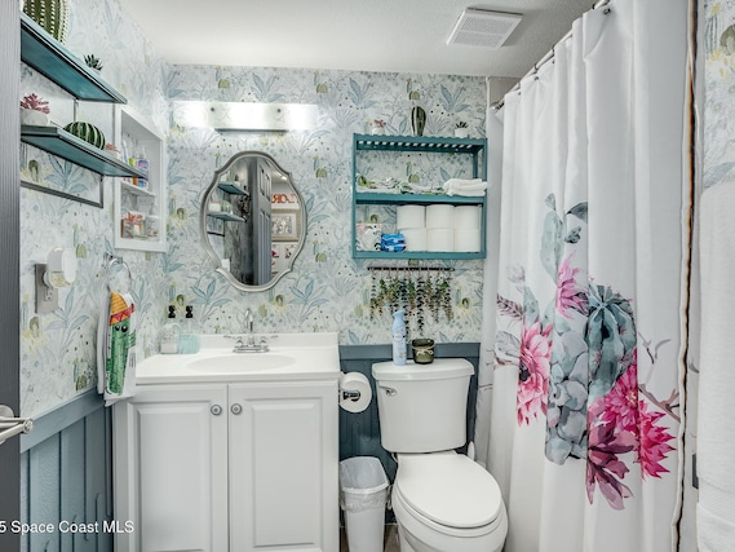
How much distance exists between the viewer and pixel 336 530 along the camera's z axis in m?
1.82

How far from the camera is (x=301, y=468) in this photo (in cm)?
179

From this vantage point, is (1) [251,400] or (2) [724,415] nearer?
(2) [724,415]

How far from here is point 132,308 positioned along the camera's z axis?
5.38 feet

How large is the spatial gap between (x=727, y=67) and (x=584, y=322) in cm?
73

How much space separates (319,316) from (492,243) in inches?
36.8

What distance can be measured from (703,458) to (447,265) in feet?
5.00

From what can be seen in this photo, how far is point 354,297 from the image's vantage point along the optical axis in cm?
234

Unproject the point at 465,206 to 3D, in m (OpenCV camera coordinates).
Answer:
(0.49, -0.35, 2.28)

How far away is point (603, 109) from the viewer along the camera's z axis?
1311mm

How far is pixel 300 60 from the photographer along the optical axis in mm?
2195

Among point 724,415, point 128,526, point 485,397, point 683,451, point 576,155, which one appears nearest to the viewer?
point 724,415

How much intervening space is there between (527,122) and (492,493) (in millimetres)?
1456

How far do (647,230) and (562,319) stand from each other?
0.38 metres

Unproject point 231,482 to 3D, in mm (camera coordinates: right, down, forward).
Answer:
(-519, 791, 1772)

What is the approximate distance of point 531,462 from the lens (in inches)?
68.6

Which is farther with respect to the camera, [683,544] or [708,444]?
[683,544]

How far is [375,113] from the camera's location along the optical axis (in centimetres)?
234

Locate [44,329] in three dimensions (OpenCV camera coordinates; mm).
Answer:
(-930, 153, 1340)

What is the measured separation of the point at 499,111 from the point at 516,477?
1.65m

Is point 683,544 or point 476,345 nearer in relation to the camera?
point 683,544

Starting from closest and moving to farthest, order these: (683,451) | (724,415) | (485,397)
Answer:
(724,415) → (683,451) → (485,397)

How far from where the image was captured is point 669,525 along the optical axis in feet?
3.81
